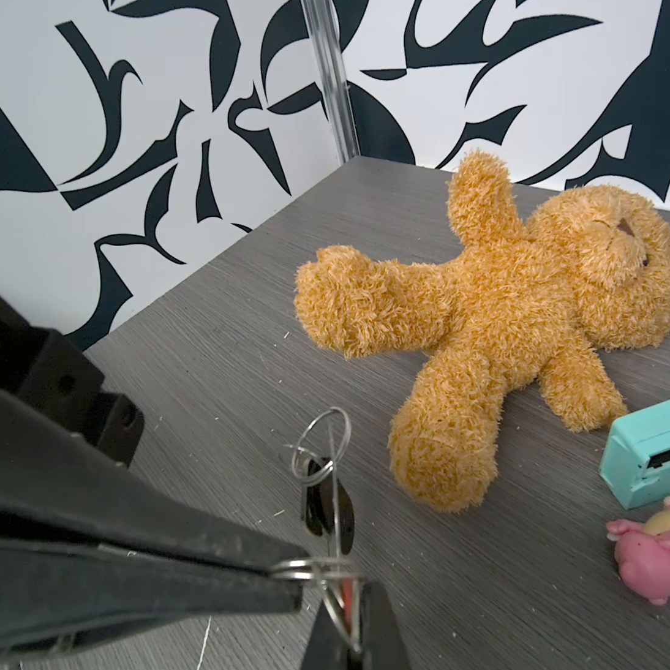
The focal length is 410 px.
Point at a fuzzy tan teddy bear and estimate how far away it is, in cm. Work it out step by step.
Location: (550, 289)
Endpoints: (448, 214), (580, 430)
Apparent span = √((580 - 448)² + (430 - 214)²) = 253 px
Real span ≈ 19.6 cm
Distance from the camera = focal length · real span / apparent span = 410 · 19.6 / 253 = 31.8 cm
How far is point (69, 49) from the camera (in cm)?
49.7
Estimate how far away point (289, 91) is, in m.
0.703
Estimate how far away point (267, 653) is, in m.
0.274
